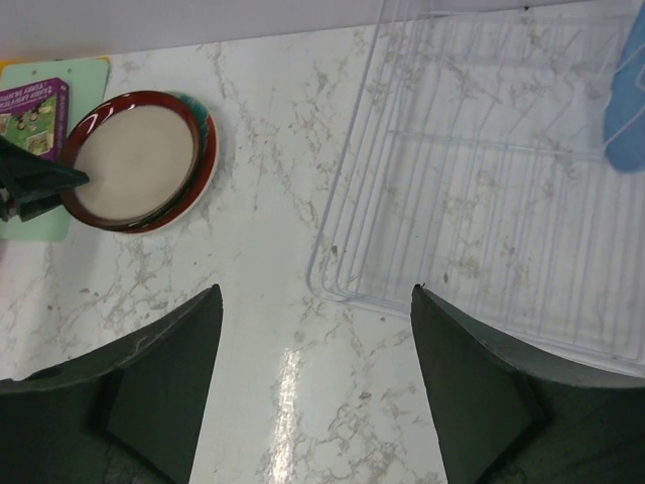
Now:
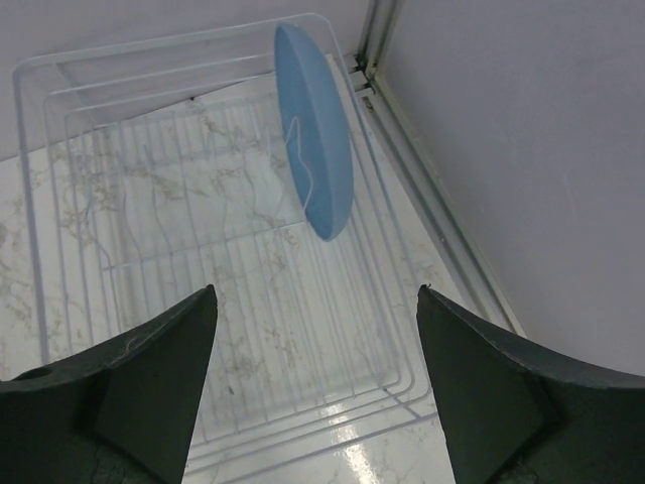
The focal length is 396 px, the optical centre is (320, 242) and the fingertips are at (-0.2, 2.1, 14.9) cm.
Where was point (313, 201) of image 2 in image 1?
[624, 137]
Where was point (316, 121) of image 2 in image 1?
out of view
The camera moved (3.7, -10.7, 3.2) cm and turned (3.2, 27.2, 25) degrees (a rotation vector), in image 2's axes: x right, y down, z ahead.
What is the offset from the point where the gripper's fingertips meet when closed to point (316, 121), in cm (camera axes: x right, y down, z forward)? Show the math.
Same point in image 1: out of view, so can't triangulate
Estimated depth ≈ 28.6 cm
Right of the camera = (x − centre x) × depth ÷ focal length = (316 − 320) × 28.6 ÷ 396 = -0.3 cm
Down from the camera = (y − centre y) × depth ÷ focal length = (121 − 242) × 28.6 ÷ 396 = -8.7 cm
From the fingertips = (right, down, depth) − fingertips = (-0.3, -8.7, 28.6) − (-0.2, 2.1, 14.9) = (-0.1, -10.8, 13.7) cm
Between the fingers? no
